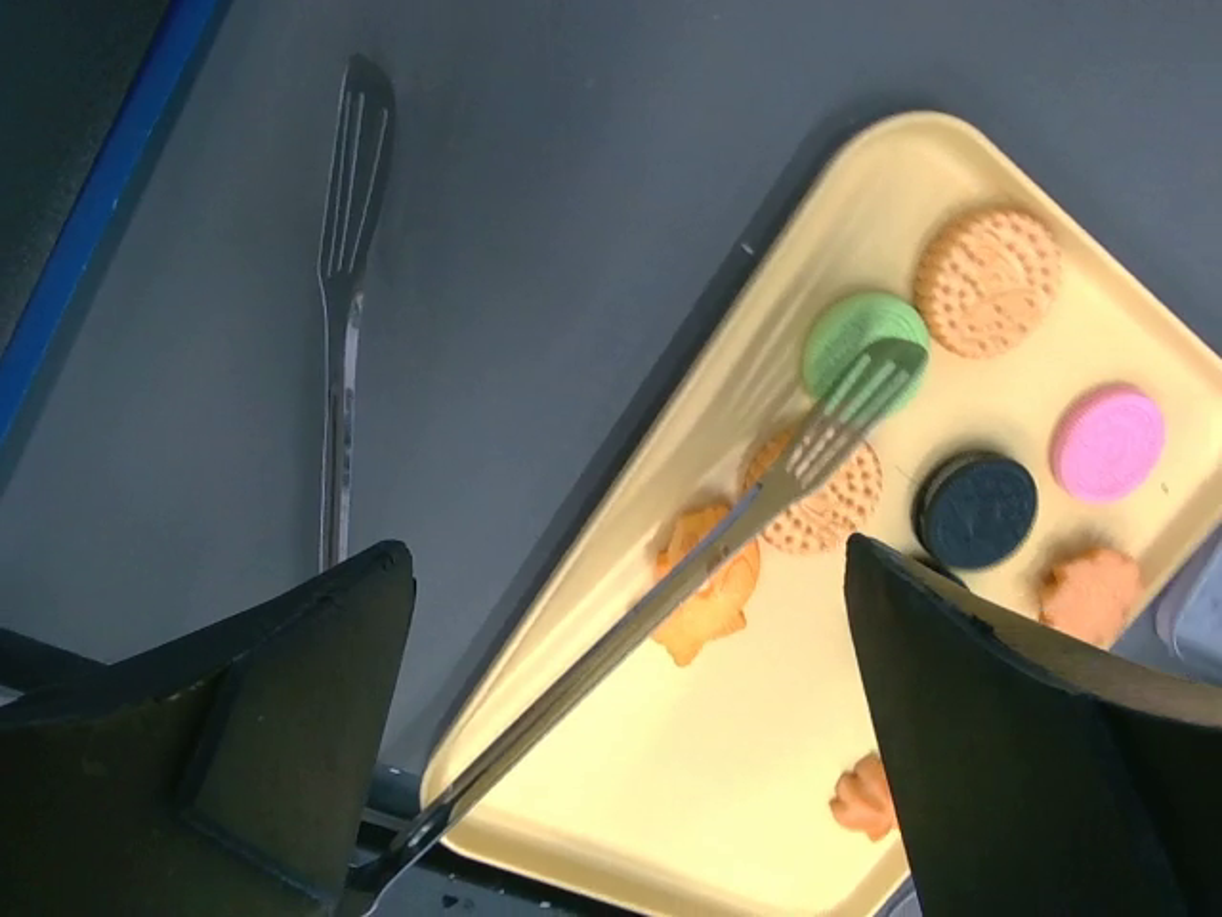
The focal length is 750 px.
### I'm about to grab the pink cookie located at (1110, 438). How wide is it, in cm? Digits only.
4.5

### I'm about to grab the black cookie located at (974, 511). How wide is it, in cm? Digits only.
4.5

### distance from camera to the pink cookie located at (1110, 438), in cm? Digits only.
27.8

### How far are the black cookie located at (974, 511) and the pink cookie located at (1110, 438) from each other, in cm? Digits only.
6.2

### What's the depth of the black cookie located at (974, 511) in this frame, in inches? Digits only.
10.6

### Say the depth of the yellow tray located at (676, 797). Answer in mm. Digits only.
307

